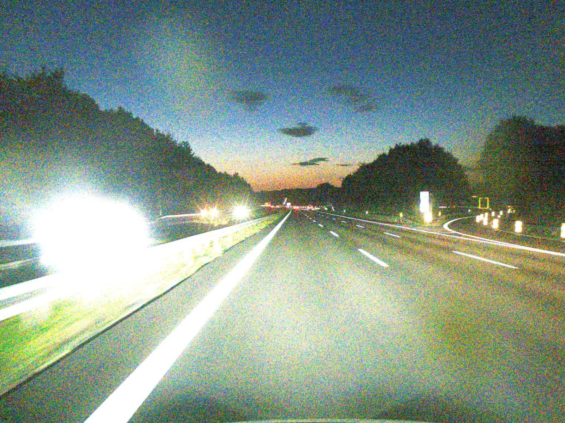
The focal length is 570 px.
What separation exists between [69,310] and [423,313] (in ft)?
16.7

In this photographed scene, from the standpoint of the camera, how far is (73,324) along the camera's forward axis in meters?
7.56

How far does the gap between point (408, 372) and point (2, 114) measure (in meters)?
52.1

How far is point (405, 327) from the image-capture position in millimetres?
7490

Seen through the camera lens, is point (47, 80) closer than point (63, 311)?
No

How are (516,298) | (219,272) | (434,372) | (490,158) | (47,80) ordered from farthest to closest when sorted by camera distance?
1. (490,158)
2. (47,80)
3. (219,272)
4. (516,298)
5. (434,372)

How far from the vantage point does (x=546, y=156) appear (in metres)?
58.1

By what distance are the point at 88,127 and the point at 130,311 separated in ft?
252

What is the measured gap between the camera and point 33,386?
496 cm

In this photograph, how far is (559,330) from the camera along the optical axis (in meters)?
7.27

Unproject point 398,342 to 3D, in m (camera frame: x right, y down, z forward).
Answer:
(1.36, 1.46, 6.60)

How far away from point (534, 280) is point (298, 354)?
853 cm

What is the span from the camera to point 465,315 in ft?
27.4

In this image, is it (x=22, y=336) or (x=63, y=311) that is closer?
(x=22, y=336)

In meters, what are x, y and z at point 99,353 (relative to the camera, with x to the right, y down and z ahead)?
(-1.92, 1.42, 6.06)

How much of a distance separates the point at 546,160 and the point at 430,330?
187 feet

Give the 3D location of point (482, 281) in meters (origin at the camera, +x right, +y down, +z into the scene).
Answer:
(4.39, 1.47, 12.34)

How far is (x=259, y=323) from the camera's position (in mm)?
7706

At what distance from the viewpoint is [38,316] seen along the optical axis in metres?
7.48

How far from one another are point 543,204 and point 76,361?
55823 mm

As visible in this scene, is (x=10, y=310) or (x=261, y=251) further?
(x=261, y=251)

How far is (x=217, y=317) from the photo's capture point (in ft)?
27.2

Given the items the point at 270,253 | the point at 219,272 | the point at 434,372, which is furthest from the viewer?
the point at 270,253
